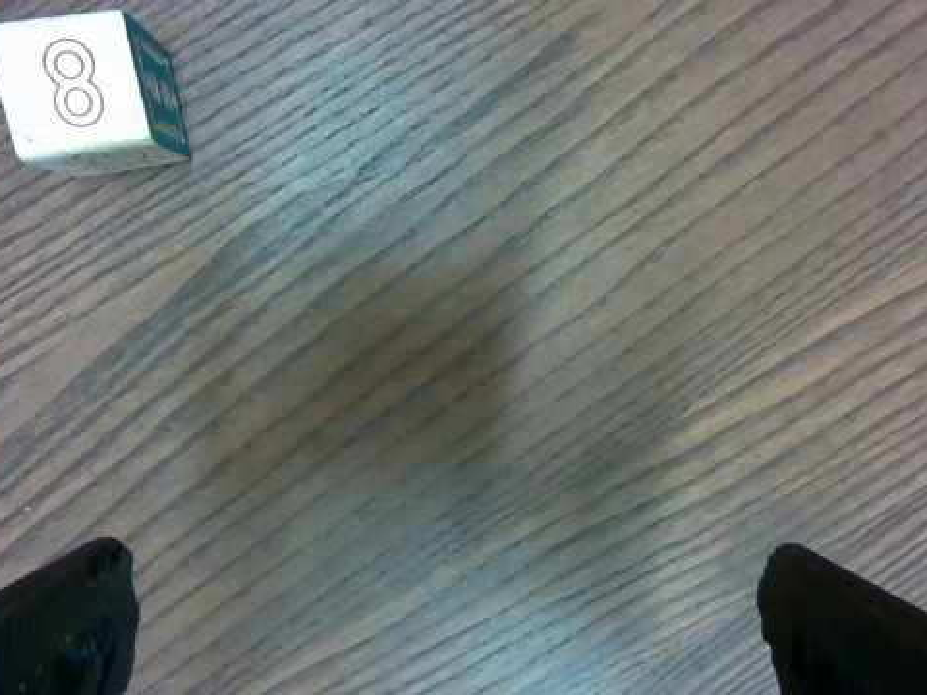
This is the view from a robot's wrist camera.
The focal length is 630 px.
lateral/vertical alignment correction for the top cube -> Left by 3.4 inches and up by 2.7 inches
What's the approach distance from the fingertips to the top cube? -> 3.2 inches
